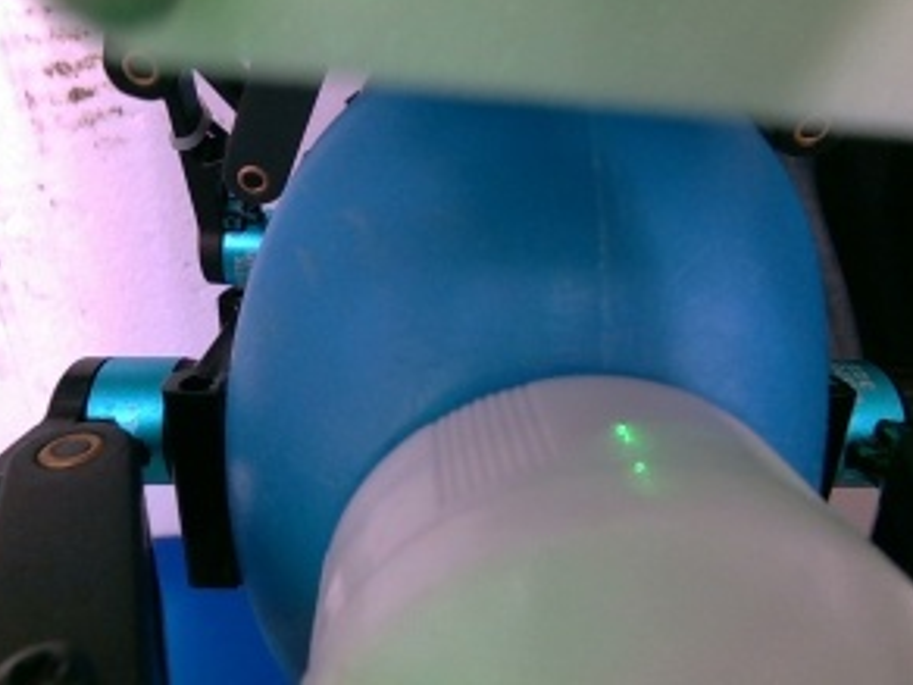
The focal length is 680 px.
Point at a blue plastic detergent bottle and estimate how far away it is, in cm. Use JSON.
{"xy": [511, 242], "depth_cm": 7.6}
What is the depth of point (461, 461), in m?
0.07
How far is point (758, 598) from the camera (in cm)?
5.2
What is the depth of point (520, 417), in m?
0.07
